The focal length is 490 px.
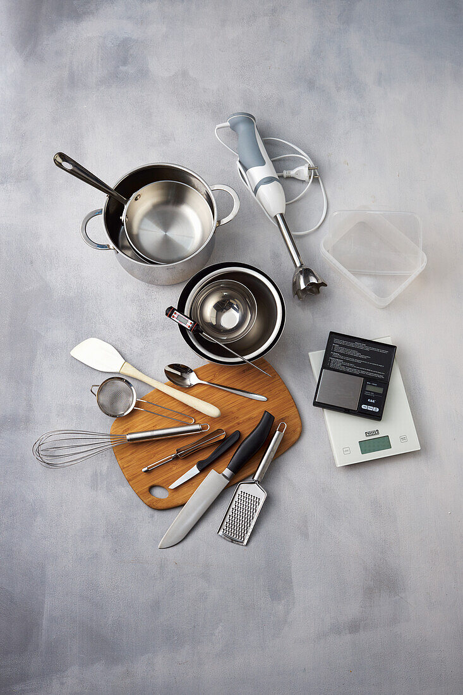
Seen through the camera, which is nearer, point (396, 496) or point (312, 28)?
point (396, 496)

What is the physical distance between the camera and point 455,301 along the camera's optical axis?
110 centimetres

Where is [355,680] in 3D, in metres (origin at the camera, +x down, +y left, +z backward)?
(0.65, -0.24, -0.96)

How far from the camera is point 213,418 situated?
3.34ft

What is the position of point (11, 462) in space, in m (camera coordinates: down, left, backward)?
(0.24, 0.46, -1.04)

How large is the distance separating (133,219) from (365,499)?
29.7 inches

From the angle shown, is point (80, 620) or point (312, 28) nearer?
point (80, 620)

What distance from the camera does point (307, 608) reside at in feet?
3.22

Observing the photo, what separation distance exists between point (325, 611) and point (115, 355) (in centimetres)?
67

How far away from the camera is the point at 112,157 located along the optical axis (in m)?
1.16

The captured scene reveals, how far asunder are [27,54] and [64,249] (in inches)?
20.5

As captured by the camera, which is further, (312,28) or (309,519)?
(312,28)

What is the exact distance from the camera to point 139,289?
43.2 inches

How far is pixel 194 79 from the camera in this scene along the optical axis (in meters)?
1.19

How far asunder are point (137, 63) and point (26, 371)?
2.58 ft

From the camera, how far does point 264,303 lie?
3.24 feet

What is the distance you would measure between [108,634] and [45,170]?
40.1 inches

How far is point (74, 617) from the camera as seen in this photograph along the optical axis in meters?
0.98

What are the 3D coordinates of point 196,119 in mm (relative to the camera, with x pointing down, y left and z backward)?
(-543, 83, -1175)

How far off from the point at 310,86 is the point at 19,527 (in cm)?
120

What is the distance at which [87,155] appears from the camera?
1158 mm
